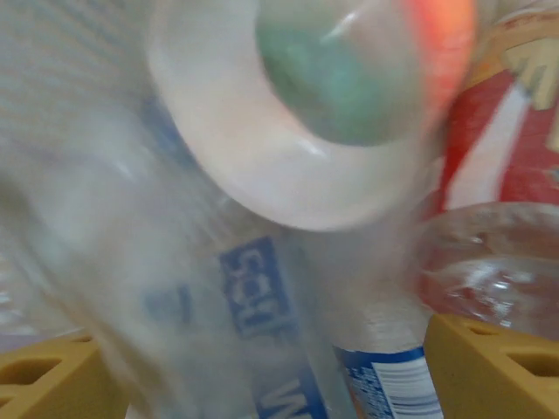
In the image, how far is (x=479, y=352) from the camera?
7.0 cm

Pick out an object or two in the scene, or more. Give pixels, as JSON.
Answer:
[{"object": "blue label", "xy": [253, 288]}, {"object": "red-and-white labelled bottle", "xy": [514, 113]}]

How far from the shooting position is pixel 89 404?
0.236ft

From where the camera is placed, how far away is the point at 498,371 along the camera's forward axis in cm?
6.3

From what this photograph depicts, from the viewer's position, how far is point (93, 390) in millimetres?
73

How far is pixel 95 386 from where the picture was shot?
0.074m

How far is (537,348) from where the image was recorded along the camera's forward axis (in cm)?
7.0

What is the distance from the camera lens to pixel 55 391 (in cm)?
6.1

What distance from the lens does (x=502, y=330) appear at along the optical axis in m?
0.078
